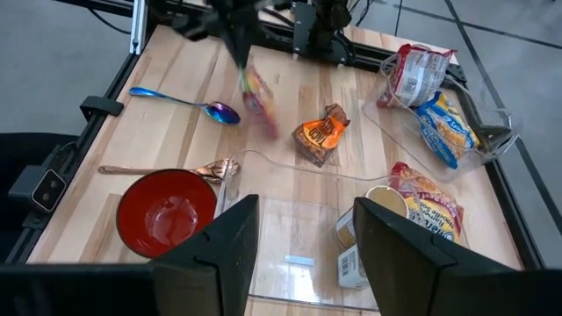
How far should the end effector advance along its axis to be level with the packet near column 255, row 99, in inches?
14.8 in
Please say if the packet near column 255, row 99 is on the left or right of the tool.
Left
